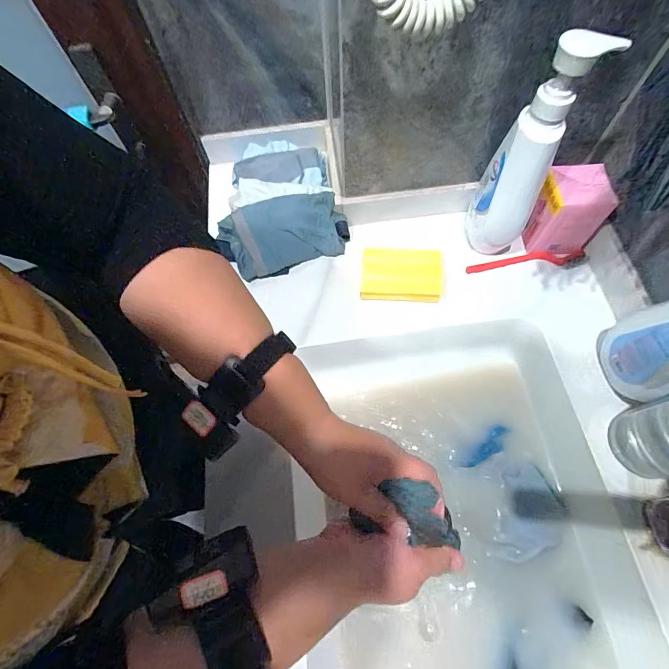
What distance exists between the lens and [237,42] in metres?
0.497

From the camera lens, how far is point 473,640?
420mm

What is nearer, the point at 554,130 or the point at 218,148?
the point at 554,130

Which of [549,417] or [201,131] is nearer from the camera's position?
[549,417]

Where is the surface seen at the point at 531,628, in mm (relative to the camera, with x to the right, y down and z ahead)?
(217, 324, 420)

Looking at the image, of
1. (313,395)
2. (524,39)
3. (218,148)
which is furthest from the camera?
(218,148)

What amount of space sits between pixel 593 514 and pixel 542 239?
0.344 m

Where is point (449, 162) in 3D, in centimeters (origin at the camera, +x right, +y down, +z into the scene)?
(15.3, -22.7, 50.5)

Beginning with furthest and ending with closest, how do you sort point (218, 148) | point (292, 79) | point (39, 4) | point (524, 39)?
point (218, 148) > point (292, 79) > point (39, 4) > point (524, 39)

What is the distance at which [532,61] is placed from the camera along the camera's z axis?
0.403 m

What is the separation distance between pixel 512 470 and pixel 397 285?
0.913ft

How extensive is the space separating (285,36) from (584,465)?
0.656m

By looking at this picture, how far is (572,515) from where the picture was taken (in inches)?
17.74

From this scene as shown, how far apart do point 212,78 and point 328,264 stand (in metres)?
0.303

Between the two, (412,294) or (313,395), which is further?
(412,294)

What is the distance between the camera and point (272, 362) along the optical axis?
312mm

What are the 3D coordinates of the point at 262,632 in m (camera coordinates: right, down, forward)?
(-0.049, 0.201, 0.258)

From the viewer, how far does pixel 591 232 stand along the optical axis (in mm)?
504

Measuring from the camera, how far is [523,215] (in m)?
0.497

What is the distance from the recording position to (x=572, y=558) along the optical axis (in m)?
0.438

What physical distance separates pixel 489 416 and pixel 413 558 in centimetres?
25.9

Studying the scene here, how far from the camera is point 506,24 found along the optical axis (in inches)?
14.39

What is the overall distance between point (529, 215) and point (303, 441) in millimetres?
417
